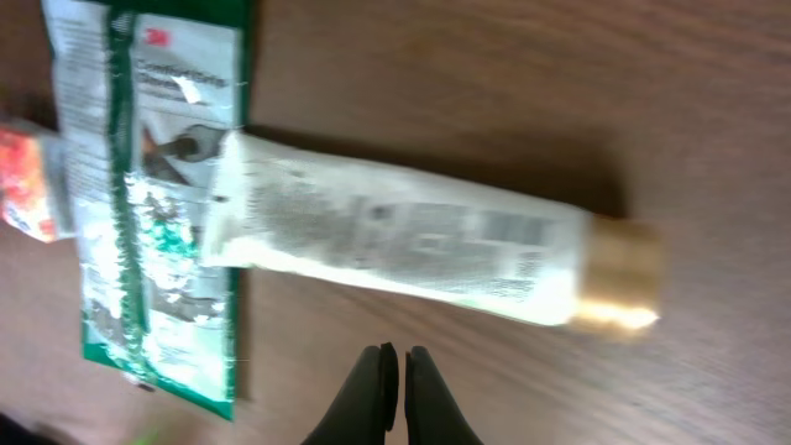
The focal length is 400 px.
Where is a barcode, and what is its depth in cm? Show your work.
Location: (509, 228)
Opposite edges: (482, 225), (545, 231)
Size in pixels = sqrt((545 - 482)**2 + (231 - 225)**2) = 63 px
Real size ~ 2.4 cm
Depth = focal length * real size / size in pixels = 400 * 2.4 / 63 = 15.2 cm
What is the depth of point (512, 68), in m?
0.171
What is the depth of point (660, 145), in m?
0.162
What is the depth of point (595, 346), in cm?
19.5
